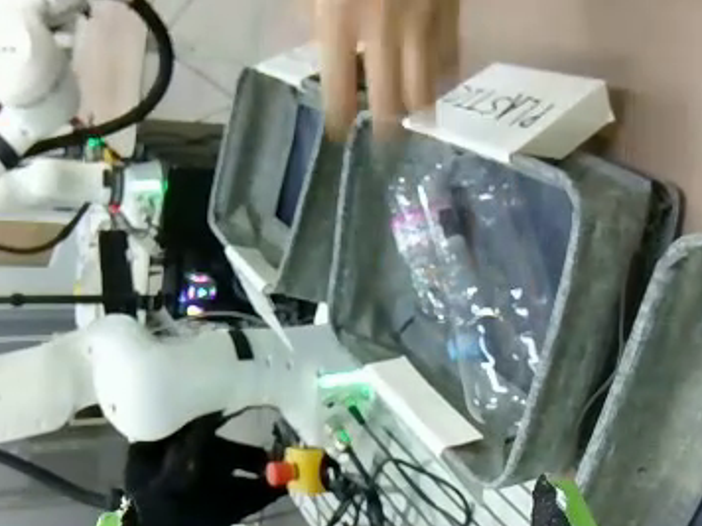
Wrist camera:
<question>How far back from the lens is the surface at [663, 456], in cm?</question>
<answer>34.9 centimeters</answer>
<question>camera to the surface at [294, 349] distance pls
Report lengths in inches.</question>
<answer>37.2 inches</answer>
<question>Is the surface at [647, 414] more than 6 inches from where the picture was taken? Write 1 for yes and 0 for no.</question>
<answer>1</answer>
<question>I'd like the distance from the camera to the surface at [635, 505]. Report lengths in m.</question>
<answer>0.362 meters</answer>
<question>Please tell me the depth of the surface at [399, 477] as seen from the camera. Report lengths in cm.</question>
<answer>87.9 centimeters</answer>
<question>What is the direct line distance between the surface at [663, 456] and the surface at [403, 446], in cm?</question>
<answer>54.6 centimeters</answer>
